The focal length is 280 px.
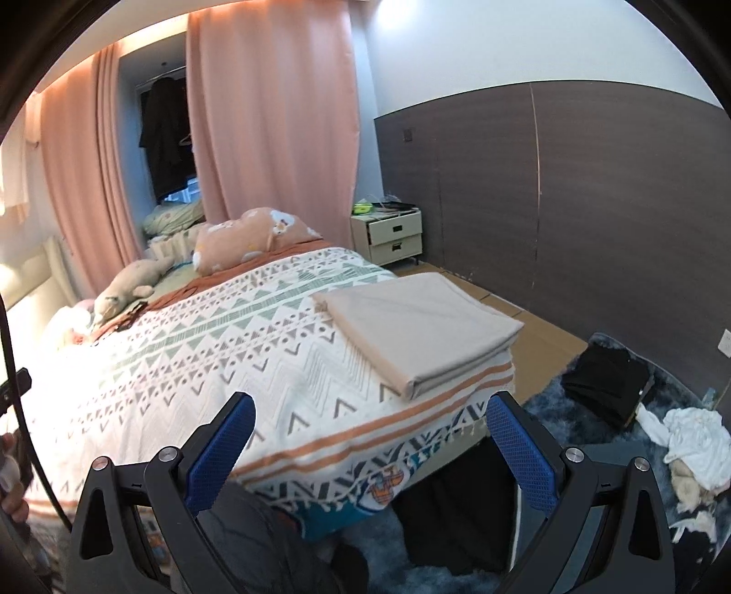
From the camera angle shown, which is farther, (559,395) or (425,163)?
(425,163)

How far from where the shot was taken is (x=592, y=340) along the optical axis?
97.6cm

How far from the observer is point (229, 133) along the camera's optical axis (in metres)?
1.42

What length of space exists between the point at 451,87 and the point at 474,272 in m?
1.16

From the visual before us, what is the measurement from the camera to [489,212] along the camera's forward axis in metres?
1.36

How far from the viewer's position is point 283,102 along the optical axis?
1.45 metres

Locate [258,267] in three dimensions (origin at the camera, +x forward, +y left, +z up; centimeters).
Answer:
(111.7, 46.8, 20.0)

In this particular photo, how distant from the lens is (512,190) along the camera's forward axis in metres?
1.16

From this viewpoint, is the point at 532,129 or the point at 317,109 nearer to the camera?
the point at 532,129

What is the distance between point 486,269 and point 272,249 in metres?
1.19

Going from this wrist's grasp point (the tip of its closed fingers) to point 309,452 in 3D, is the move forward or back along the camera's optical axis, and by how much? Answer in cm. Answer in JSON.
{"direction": "forward", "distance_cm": 27.3}

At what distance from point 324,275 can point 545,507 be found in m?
0.93

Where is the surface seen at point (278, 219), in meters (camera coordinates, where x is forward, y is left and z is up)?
(1.332, 0.469, 0.493)

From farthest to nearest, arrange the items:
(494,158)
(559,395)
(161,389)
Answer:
1. (494,158)
2. (559,395)
3. (161,389)

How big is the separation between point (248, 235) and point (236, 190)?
64.0 centimetres

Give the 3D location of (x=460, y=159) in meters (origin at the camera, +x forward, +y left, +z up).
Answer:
(1.368, -0.516, 0.886)

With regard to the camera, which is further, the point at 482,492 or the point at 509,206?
the point at 509,206

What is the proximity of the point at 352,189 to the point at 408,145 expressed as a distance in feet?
1.67

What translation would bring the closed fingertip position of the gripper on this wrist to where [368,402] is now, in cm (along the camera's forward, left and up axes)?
(33.5, 0.2, -11.2)

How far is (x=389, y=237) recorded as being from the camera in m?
1.79

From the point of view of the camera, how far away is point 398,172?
6.335ft

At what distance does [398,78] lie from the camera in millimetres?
1477

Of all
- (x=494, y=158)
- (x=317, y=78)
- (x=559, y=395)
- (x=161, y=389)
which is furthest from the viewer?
(x=317, y=78)

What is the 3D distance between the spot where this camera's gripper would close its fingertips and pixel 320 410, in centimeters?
36.2

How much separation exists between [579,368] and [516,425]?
113.7 centimetres

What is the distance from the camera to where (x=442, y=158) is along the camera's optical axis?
58.35 inches

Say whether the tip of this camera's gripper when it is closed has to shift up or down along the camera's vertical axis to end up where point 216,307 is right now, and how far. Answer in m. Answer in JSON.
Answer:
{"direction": "up", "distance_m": 0.066}
